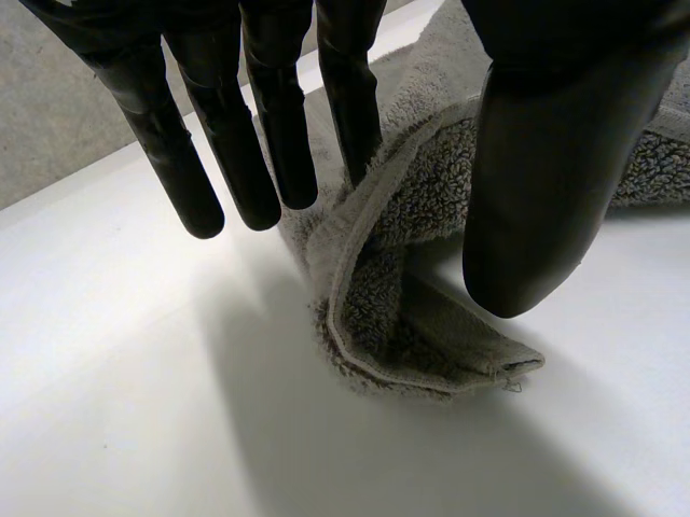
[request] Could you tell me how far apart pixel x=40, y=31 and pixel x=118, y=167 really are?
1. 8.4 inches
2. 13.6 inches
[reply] 1
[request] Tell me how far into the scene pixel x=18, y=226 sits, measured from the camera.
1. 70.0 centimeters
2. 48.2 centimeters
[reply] 2
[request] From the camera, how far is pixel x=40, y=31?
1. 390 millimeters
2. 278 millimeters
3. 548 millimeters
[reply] 3
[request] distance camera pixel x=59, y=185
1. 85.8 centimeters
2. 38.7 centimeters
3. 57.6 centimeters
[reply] 3
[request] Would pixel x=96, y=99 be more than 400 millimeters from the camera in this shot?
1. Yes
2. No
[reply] 1
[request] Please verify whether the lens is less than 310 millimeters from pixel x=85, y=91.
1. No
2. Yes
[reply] 1
